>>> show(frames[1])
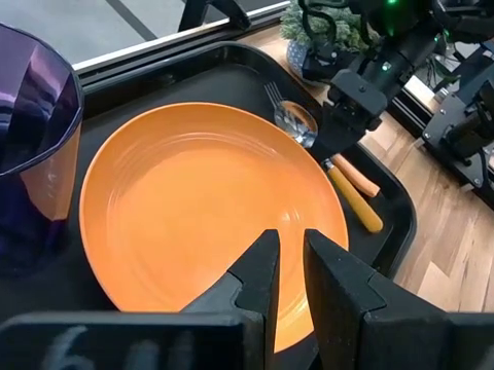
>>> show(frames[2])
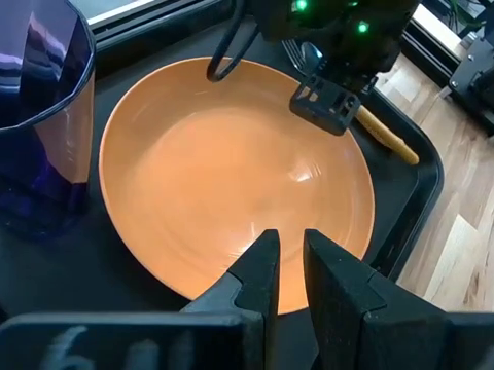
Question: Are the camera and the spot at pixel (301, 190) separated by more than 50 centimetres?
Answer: No.

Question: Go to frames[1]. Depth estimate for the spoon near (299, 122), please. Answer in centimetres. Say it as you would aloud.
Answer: Forty-five centimetres.

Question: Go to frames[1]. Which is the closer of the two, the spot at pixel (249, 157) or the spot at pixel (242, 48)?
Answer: The spot at pixel (249, 157).

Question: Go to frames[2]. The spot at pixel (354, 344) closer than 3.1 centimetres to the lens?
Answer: No.

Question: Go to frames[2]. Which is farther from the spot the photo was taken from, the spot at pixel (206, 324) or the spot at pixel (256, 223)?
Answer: The spot at pixel (256, 223).

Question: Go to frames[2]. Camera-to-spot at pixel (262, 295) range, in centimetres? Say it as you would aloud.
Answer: Six centimetres.

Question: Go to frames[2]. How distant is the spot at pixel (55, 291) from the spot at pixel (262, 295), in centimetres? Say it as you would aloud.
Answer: Twenty-three centimetres.

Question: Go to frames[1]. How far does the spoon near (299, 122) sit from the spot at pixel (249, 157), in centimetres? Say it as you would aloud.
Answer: Eleven centimetres.

